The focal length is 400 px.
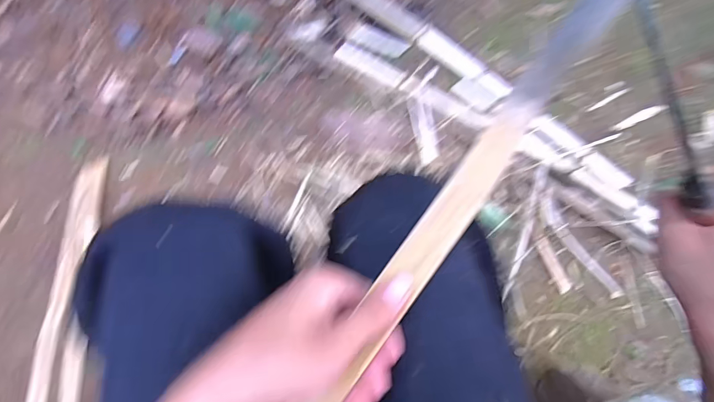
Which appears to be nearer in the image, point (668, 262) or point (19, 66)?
point (668, 262)

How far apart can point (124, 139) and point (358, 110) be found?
50.5 cm

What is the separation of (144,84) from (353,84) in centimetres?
48.5

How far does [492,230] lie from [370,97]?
1.256ft

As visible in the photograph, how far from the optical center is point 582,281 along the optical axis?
78.4cm

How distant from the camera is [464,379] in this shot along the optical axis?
0.869ft

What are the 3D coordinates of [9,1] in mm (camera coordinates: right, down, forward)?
(-845, -485, 973)

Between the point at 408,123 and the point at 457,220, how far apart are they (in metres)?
0.607

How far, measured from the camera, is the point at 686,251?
0.304 metres

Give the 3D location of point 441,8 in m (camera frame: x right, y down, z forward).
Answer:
(0.203, -0.460, 0.956)

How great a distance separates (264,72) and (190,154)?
271 mm

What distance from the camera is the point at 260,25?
956mm

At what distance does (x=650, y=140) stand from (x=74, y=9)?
136.9 centimetres

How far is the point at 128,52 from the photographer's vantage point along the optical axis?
3.093 ft

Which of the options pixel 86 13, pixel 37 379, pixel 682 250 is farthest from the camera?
pixel 86 13

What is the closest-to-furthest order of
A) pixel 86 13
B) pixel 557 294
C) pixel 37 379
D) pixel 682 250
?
pixel 682 250, pixel 37 379, pixel 557 294, pixel 86 13

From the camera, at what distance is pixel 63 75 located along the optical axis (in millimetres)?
926

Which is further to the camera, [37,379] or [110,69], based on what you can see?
[110,69]

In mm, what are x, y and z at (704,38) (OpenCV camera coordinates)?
(843, -393, 971)

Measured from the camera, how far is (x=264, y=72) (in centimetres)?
95.2

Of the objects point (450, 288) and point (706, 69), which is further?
point (706, 69)

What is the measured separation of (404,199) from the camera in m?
0.309

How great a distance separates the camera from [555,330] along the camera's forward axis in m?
0.741
